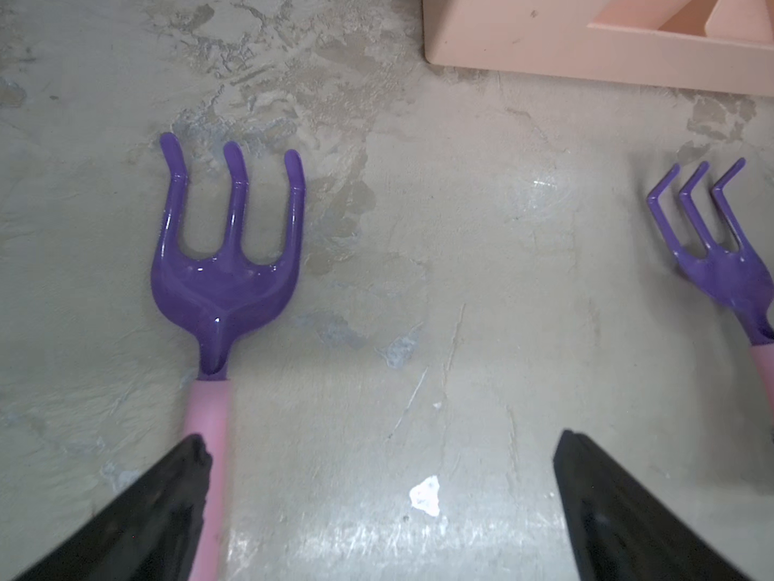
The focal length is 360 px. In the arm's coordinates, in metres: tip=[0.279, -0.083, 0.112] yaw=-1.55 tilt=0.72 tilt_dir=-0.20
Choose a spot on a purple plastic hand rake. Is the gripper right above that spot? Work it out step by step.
Purple plastic hand rake: at (220, 295)
Where the gripper would land: (354, 398)
Gap right in the image: about -0.069 m
Gap up in the image: about 0.048 m
Image right, in the arm's axes = (cos(yaw), sin(yaw)) = (cos(-1.55), sin(-1.55)) = (0.021, -1.000)
Image up, in the arm's axes = (-sin(yaw), cos(yaw)) = (1.000, 0.021)
Move = gap right * image right + gap up * image up = -0.069 * (0.021, -1.000) + 0.048 * (1.000, 0.021) = (0.047, 0.070) m
Target = tip + move = (0.279, -0.083) + (0.047, 0.070) = (0.326, -0.013) m
Distance to move = sqrt(0.047^2 + 0.070^2) = 0.084 m
Lined up (within 0.02 m)? 0.084 >= 0.02, so no
